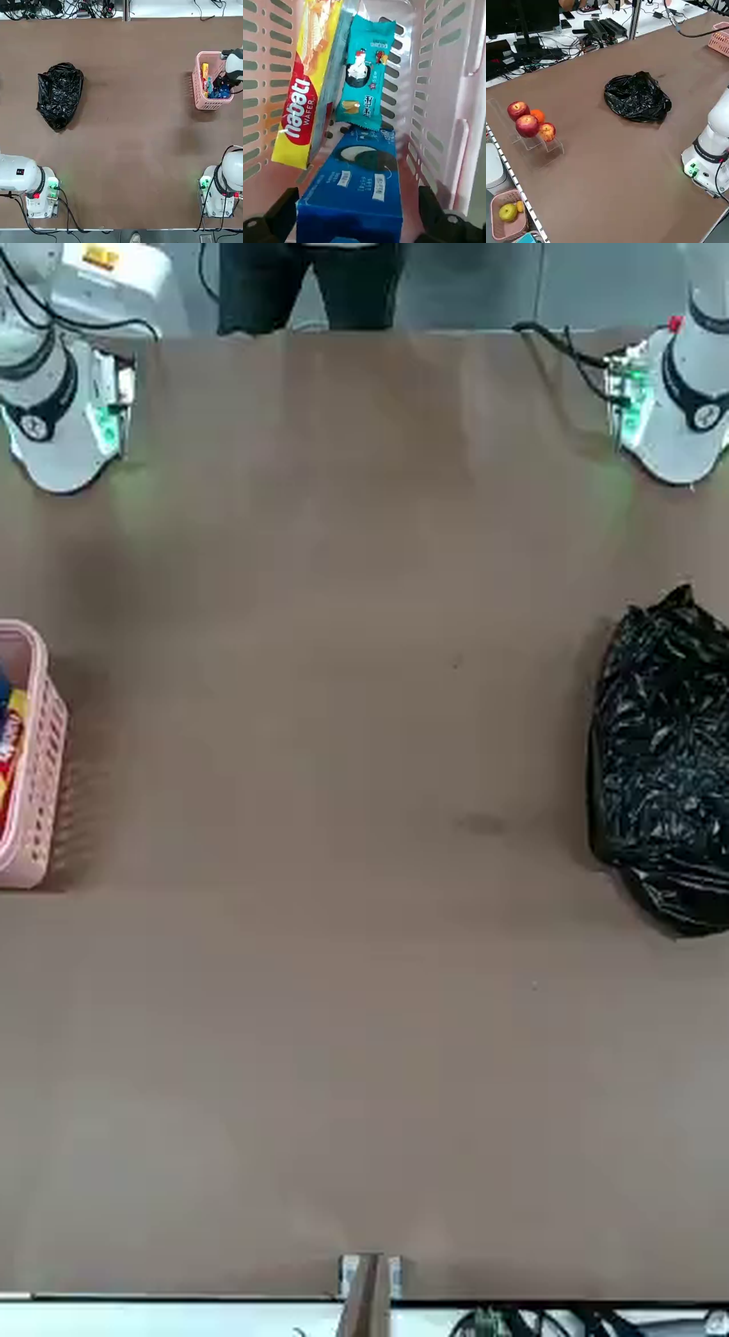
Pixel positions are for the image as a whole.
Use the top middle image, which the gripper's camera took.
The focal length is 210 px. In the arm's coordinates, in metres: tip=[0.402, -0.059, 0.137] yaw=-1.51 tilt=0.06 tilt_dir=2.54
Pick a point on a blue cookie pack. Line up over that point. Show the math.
Blue cookie pack: at (352, 189)
Spot straight below the gripper: (360, 188)
Offset right in the picture: about -0.002 m
Offset up in the picture: about 0.013 m
Picture right, in the arm's axes = (cos(yaw), sin(yaw)) = (cos(-1.51), sin(-1.51)) = (0.061, -0.998)
Picture up, in the arm's axes = (-sin(yaw), cos(yaw)) = (0.998, 0.061)
Move = offset right * picture right + offset up * picture up = -0.002 * (0.061, -0.998) + 0.013 * (0.998, 0.061) = (0.013, 0.003) m
New position = tip + move = (0.402, -0.059) + (0.013, 0.003) = (0.415, -0.056) m
Distance to move = sqrt(0.013^2 + 0.003^2) = 0.013 m
Already lined up (within 0.02 m)? 0.013 < 0.02, so yes
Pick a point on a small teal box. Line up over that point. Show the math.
Small teal box: at (364, 72)
Spot straight below the gripper: (360, 188)
Offset right in the picture: about -0.004 m
Offset up in the picture: about 0.090 m
Picture right, in the arm's axes = (cos(yaw), sin(yaw)) = (cos(-1.51), sin(-1.51)) = (0.061, -0.998)
Picture up, in the arm's axes = (-sin(yaw), cos(yaw)) = (0.998, 0.061)
Move = offset right * picture right + offset up * picture up = -0.004 * (0.061, -0.998) + 0.090 * (0.998, 0.061) = (0.090, 0.009) m
New position = tip + move = (0.402, -0.059) + (0.090, 0.009) = (0.492, -0.050) m
Distance to move = sqrt(0.090^2 + 0.009^2) = 0.090 m
Already lined up (within 0.02 m)? 0.090 >= 0.02, so no
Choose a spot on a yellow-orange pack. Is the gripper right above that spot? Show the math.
Yellow-orange pack: at (309, 88)
Spot straight below the gripper: (360, 188)
Offset right in the picture: about -0.047 m
Offset up in the picture: about 0.074 m
Picture right, in the arm's axes = (cos(yaw), sin(yaw)) = (cos(-1.51), sin(-1.51)) = (0.061, -0.998)
Picture up, in the arm's axes = (-sin(yaw), cos(yaw)) = (0.998, 0.061)
Move = offset right * picture right + offset up * picture up = -0.047 * (0.061, -0.998) + 0.074 * (0.998, 0.061) = (0.071, 0.051) m
New position = tip + move = (0.402, -0.059) + (0.071, 0.051) = (0.473, -0.008) m
Distance to move = sqrt(0.071^2 + 0.051^2) = 0.087 m
Lined up (within 0.02 m)? 0.087 >= 0.02, so no
